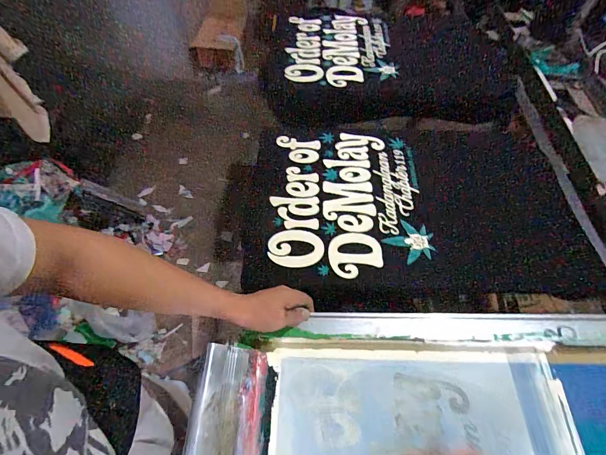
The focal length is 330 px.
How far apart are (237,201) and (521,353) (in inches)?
21.41

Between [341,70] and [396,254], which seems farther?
[341,70]

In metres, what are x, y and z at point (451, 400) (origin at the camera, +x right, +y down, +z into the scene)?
(0.211, 0.245, 0.467)

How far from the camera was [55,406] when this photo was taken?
0.295m

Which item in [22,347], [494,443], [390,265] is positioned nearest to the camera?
[22,347]

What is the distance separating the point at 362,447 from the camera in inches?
17.63

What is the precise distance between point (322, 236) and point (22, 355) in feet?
1.540

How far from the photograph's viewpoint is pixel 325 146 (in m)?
0.791

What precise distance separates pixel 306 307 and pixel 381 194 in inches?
12.29

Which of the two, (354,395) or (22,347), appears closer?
(22,347)

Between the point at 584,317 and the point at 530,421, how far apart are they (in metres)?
0.174

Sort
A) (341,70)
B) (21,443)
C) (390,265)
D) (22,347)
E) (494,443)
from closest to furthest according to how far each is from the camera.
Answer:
(21,443), (22,347), (494,443), (390,265), (341,70)

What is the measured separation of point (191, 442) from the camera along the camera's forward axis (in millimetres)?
405

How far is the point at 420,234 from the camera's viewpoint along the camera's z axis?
2.149 ft

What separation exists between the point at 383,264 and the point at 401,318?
0.130 m

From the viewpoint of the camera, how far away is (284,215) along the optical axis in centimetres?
67.5

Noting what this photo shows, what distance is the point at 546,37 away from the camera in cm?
103.2

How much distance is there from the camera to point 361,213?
681mm

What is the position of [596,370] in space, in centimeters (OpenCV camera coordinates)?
(42.8, 20.7, 48.1)

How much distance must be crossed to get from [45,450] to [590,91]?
1.486 m

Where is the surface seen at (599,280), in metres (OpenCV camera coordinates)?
(0.557, 0.100, 0.625)

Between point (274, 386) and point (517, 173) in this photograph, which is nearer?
point (274, 386)

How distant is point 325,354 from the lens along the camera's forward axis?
0.515 meters
